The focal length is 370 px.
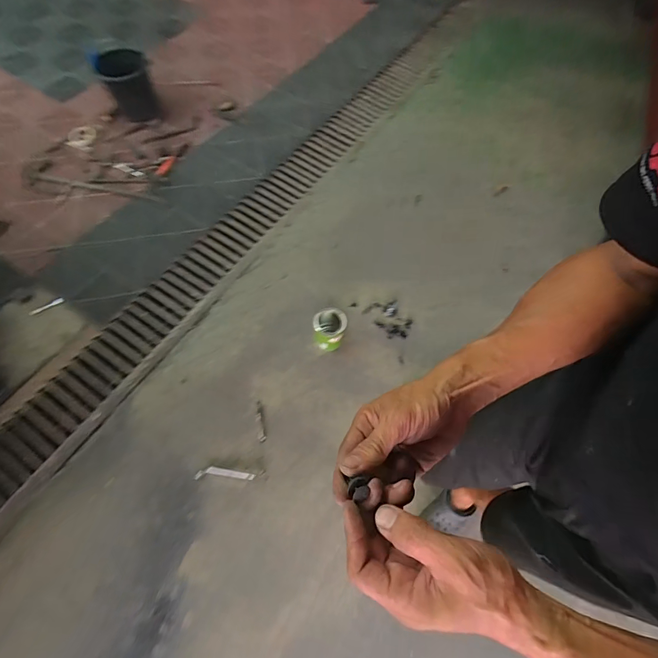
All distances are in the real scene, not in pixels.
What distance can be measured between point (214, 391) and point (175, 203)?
91.3 centimetres

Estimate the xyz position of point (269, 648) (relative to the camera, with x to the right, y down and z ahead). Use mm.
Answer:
(-159, 853, 996)

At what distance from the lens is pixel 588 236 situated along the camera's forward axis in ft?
5.360

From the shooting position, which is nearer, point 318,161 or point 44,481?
point 44,481

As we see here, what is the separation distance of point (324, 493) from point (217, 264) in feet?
3.428

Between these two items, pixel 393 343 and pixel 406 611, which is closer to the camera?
pixel 406 611

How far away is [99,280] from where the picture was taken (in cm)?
164.7

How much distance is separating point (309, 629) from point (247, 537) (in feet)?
0.961

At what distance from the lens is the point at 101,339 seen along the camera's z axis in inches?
57.50

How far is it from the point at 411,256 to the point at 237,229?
80.1 cm

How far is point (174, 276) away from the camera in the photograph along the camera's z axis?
1605mm

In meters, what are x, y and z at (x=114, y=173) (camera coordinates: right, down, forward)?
(-1.105, -0.803, 1.923)

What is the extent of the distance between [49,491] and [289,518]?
755 millimetres

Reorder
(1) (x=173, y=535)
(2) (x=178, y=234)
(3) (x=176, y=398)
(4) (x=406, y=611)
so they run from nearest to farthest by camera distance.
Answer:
(4) (x=406, y=611)
(1) (x=173, y=535)
(3) (x=176, y=398)
(2) (x=178, y=234)

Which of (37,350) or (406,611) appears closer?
(406,611)

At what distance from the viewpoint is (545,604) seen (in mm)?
267

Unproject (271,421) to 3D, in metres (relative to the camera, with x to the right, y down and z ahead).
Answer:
(-0.196, 0.314, 1.265)

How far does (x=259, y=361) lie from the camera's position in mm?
1375

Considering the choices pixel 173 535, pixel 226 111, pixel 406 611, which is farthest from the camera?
pixel 226 111

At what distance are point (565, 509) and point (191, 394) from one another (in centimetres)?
113.4

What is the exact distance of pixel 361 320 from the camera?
1451 mm

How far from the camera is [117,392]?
4.405ft

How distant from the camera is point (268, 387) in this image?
132.0cm
